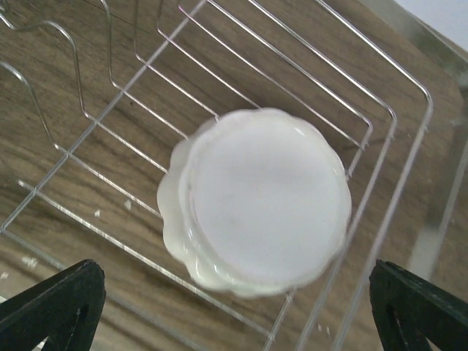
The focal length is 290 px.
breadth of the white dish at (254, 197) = 129 millimeters
